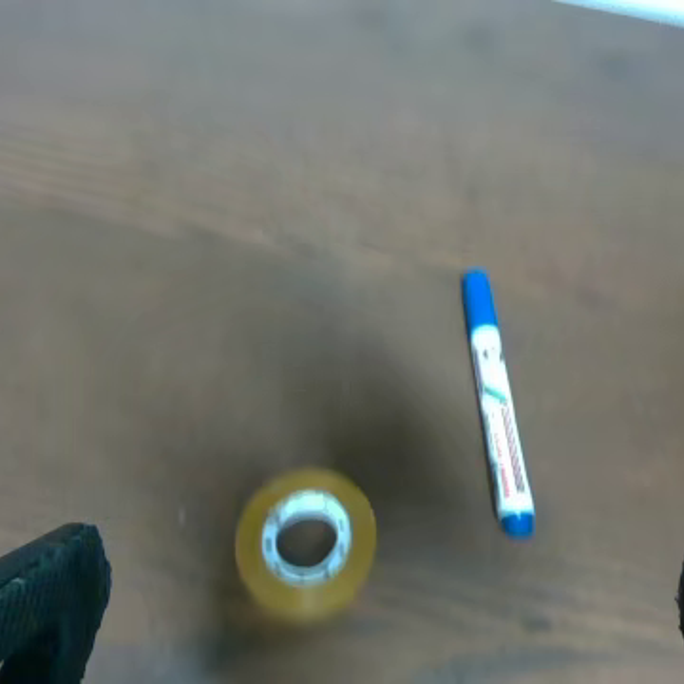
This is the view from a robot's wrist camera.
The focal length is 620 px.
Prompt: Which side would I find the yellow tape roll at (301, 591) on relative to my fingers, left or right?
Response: Left, no doubt.

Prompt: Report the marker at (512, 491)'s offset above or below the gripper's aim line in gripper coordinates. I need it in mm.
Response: Move the gripper 104 millimeters down.

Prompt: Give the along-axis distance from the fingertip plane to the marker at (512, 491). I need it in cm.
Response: Around 14.3 centimeters forward.

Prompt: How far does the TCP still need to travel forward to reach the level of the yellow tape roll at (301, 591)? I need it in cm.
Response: About 9.6 centimeters.

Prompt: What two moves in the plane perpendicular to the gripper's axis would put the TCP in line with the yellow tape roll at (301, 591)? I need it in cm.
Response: Go 3.2 centimeters left and 11.4 centimeters down.

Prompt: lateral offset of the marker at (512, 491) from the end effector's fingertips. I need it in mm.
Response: It's 54 millimeters right.

